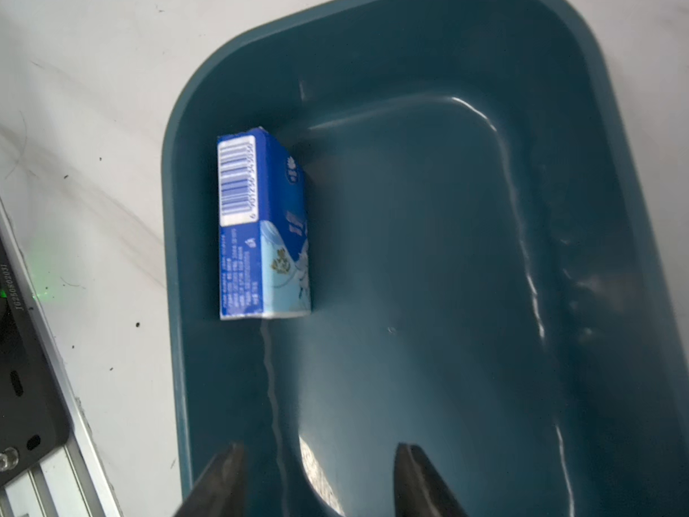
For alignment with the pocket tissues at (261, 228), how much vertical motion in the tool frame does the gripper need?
2.6 centimeters up.
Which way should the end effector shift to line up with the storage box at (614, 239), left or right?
Right.
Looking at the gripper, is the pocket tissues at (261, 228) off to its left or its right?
Left.
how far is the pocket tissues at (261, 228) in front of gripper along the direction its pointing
Around 8.1 centimeters.
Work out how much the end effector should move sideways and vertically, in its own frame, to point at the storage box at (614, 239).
9.6 centimeters right / 3.5 centimeters up.
